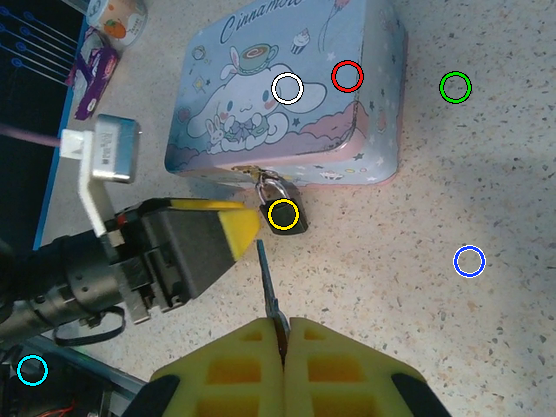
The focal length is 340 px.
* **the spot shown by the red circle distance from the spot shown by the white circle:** 4.3 cm.
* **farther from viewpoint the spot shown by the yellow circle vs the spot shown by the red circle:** The spot shown by the yellow circle.
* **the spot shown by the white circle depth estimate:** 21.4 cm.
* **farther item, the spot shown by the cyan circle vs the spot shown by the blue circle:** The spot shown by the cyan circle.
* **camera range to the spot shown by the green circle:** 22.2 cm.
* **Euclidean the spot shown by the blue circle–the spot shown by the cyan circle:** 61.6 cm.
